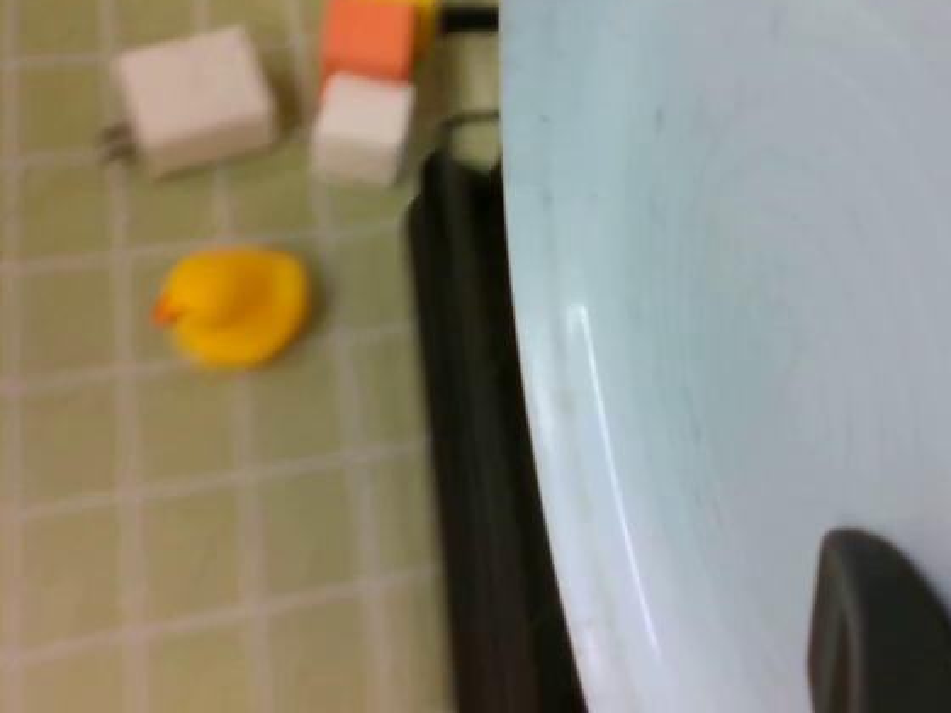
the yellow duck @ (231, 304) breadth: 55 millimeters
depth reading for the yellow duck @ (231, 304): 378 millimeters
